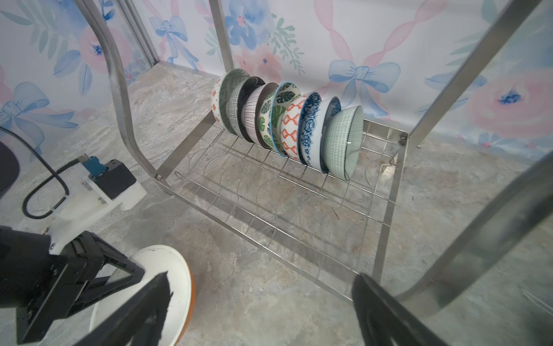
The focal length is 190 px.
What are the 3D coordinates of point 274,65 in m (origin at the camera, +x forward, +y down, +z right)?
(0.516, -0.270, 0.034)

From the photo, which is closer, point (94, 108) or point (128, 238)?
point (128, 238)

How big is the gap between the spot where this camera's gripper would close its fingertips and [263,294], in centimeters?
22.8

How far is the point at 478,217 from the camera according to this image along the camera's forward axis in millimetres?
125

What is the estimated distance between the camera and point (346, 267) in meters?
0.299

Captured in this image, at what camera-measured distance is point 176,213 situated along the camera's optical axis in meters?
0.369

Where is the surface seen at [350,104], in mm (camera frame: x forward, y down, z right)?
(492, -164, 229)

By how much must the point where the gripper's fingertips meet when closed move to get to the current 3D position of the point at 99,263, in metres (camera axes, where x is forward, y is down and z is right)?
(0.092, 0.031, -0.154)

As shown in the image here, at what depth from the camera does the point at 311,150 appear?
295 millimetres

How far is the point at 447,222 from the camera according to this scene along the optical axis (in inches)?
12.72

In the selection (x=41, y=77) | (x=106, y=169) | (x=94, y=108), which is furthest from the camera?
(x=94, y=108)

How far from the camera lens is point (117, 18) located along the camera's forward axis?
0.586m

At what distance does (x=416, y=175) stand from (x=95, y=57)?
877mm

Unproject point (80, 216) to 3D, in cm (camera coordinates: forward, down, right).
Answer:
(19.7, 4.2, -18.4)

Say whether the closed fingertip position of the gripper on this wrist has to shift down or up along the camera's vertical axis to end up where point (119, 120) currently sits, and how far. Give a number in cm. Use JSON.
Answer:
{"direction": "up", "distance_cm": 11.8}

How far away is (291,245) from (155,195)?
0.283 meters

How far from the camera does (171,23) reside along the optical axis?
1.877ft

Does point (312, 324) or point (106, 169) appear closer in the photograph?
point (106, 169)

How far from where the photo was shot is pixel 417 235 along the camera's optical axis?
12.44 inches

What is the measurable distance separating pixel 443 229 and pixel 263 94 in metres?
0.366

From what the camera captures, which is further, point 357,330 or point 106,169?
point 357,330

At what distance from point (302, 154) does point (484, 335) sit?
320mm

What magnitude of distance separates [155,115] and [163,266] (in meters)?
0.398

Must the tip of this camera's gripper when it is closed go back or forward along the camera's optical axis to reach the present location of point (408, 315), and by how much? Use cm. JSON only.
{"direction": "back", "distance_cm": 2.8}

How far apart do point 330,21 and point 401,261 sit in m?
0.432

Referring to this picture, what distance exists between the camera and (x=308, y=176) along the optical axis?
0.389 metres

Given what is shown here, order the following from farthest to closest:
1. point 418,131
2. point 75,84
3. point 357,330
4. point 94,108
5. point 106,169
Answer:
point 94,108 → point 75,84 → point 418,131 → point 357,330 → point 106,169
